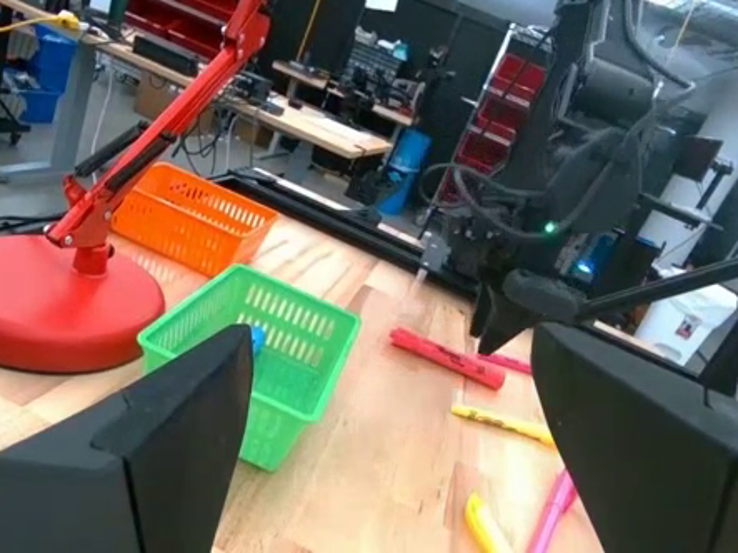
Right now, the green bin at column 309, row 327 is thirty-three centimetres from the gripper tips.
In the gripper's frame, the pink highlighter at column 562, row 497 sits relative to its pointing line, up or down, at twenty-six centimetres down.
In the photo, the pink highlighter at column 562, row 497 is found to the right of the gripper.
